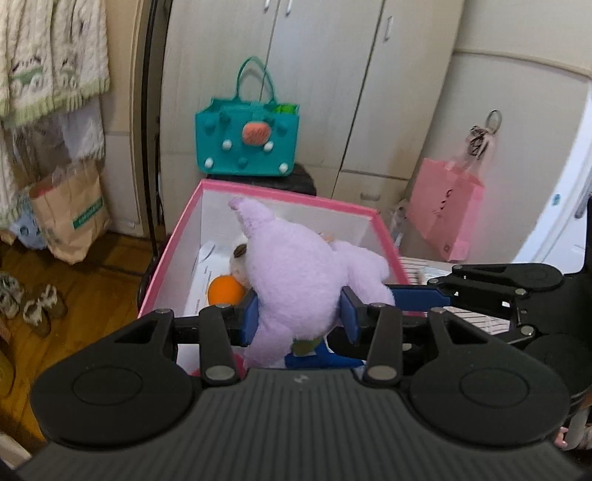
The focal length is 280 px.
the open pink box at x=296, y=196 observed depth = 302 millimetres
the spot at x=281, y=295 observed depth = 135 millimetres
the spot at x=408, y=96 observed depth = 931 millimetres
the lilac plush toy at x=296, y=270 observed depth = 143 millimetres
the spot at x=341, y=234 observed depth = 329 millimetres
